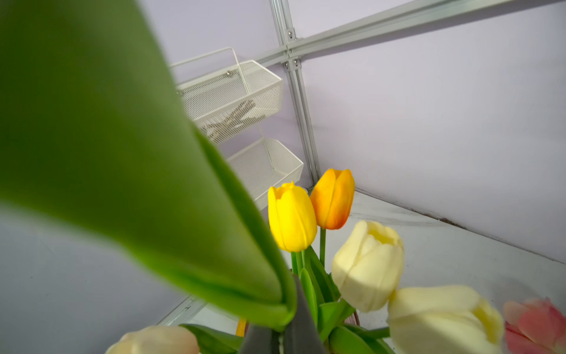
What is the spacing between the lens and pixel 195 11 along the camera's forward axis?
39.0cm

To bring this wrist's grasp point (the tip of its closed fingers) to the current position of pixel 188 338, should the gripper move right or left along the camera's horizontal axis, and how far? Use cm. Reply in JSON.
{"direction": "left", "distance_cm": 5.7}

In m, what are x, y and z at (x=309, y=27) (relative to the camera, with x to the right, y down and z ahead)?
(0.070, -0.321, 0.469)

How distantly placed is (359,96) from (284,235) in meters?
0.419

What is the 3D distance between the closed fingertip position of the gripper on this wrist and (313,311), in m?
0.057

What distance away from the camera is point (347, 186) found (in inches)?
5.50

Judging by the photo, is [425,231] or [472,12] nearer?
[472,12]

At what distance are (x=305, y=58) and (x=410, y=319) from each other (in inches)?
21.68

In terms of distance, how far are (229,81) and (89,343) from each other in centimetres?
59.6

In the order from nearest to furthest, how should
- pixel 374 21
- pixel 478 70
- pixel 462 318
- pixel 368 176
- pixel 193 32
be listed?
pixel 462 318, pixel 478 70, pixel 374 21, pixel 193 32, pixel 368 176

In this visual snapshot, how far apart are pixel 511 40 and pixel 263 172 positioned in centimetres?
47.6

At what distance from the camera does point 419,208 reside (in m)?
0.474

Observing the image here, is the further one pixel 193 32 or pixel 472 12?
pixel 193 32

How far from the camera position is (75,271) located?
37.3cm

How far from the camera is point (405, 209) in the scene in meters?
0.490

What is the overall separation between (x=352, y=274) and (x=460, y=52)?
0.369 m

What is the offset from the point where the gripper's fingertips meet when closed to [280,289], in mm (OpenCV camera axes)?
(0, -7, -15)

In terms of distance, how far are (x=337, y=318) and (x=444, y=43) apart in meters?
0.392

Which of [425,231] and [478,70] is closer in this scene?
[478,70]

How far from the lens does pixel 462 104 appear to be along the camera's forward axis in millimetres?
322

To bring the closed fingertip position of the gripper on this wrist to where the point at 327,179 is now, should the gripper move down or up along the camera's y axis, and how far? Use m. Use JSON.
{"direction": "up", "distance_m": 0.046}

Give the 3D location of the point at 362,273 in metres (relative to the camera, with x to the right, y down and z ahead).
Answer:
(0.045, 0.050, 0.106)

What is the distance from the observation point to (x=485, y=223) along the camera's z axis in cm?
38.0

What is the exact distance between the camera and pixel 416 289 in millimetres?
95

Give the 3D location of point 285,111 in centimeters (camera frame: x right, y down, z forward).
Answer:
(1.6, -17.2, 58.9)

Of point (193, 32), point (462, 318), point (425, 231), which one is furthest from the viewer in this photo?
point (425, 231)

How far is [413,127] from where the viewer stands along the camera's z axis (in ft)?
1.303
